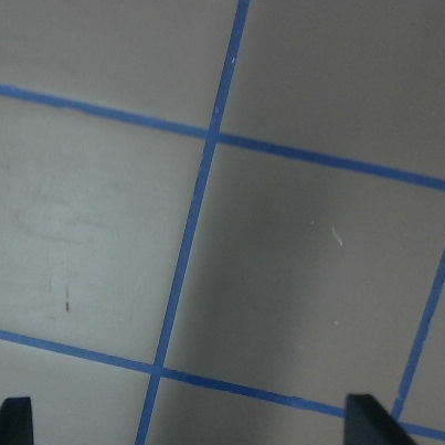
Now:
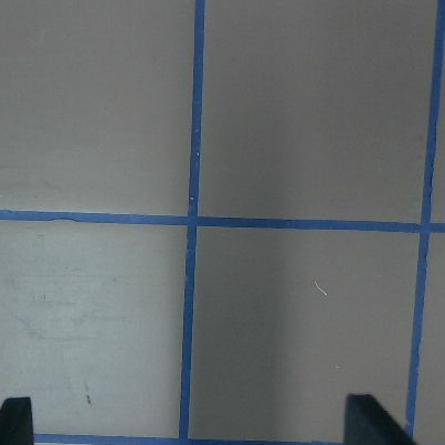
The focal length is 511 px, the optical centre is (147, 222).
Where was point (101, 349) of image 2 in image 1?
[89, 256]
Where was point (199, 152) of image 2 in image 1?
[235, 61]
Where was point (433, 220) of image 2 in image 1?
out of view
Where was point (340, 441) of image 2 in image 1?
[323, 403]
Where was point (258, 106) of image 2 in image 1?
[312, 19]
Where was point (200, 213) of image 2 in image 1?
[222, 129]
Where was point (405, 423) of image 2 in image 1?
[396, 397]
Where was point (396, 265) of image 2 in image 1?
[427, 226]
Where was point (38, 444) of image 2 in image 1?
[7, 342]
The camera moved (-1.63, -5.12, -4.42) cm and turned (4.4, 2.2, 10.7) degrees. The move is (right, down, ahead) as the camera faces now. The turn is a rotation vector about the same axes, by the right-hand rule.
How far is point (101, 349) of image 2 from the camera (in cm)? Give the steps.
Match in image 1: (89, 256)
Lens distortion: small
With the camera's turn undone = (89, 256) rotated by (-4.4, -2.2, -10.7) degrees = (80, 308)
Shift in y = 308 - 349 = -41 px
Pixels from centre = 308 - 222 = 86 px
Depth = (focal length × move down - pixels from centre × move ahead) / shift = (511 × (-5.12) - 86 × (-4.42)) / (-41) = (-2616.32 - (-380.12)) / (-41) = -2236.2 / (-41) = 54.5 cm
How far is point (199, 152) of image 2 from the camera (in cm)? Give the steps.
Match in image 1: (235, 61)
Lens distortion: small
With the camera's turn undone = (235, 61) rotated by (-4.4, -2.2, -10.7) degrees = (186, 92)
Shift in y = 92 - 152 = -60 px
Pixels from centre = 92 - 222 = -130 px
Depth = (focal length × move down - pixels from centre × move ahead) / shift = (511 × (-5.12) - (-130) × (-4.42)) / (-60) = (-2616.32 - 574.6) / (-60) = -3190.92 / (-60) = 53.2 cm
